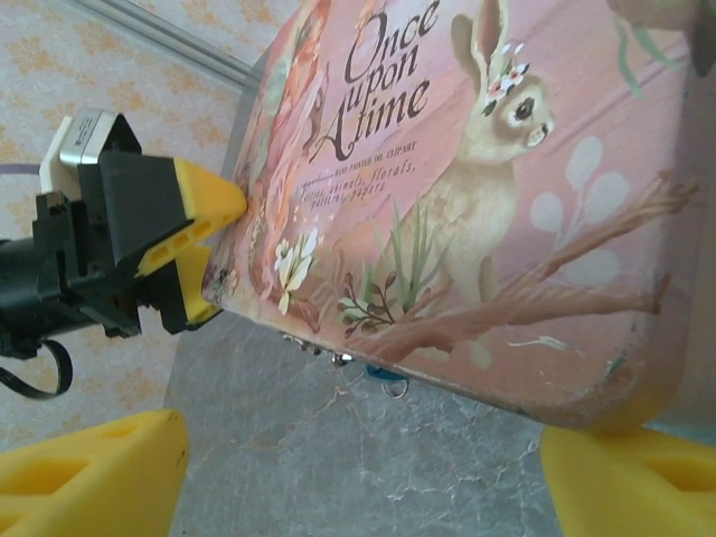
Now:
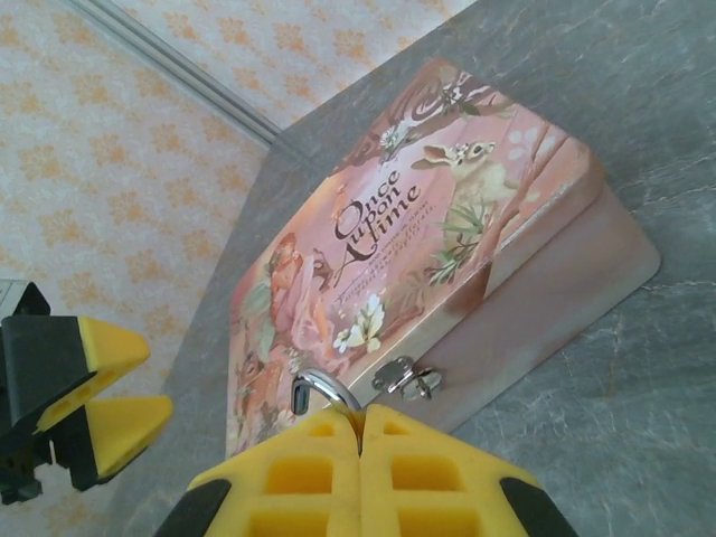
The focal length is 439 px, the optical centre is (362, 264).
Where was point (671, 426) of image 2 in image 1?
out of view
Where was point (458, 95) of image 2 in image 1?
out of view
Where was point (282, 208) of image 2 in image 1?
hidden
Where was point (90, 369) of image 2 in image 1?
moved
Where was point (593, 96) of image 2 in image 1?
out of view
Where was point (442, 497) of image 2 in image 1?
on the gripper
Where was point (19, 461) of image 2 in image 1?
moved
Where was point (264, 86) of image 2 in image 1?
[220, 18]
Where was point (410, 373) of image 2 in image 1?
hidden
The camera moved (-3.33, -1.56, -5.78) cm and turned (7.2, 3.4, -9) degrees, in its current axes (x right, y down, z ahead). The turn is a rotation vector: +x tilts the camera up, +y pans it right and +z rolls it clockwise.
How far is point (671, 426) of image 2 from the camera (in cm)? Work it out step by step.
Match in image 1: out of view, so can't triangulate
Estimated depth ≈ 17.5 cm
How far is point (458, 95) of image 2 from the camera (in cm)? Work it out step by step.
Match in image 1: out of view, so can't triangulate
Estimated depth ≈ 24.5 cm
